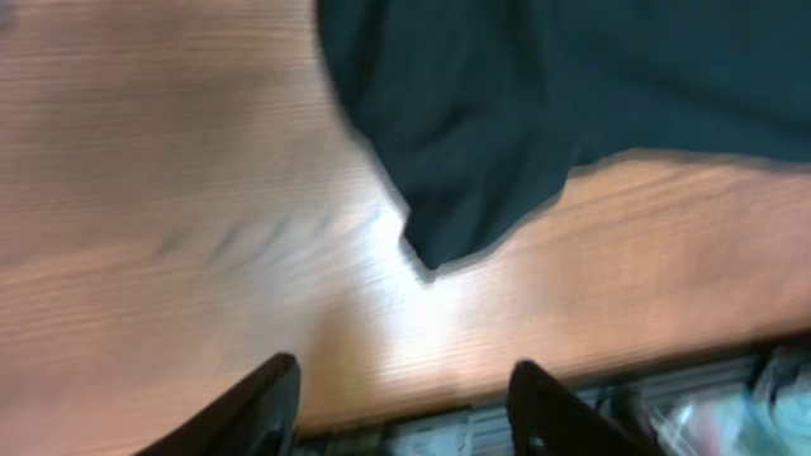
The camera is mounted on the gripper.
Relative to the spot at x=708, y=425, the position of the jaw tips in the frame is higher.
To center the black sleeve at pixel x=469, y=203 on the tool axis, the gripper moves 0.045 m to the right and 0.042 m down.
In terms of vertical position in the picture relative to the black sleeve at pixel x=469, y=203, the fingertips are further down.
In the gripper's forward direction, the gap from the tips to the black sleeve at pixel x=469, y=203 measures 0.206 m.
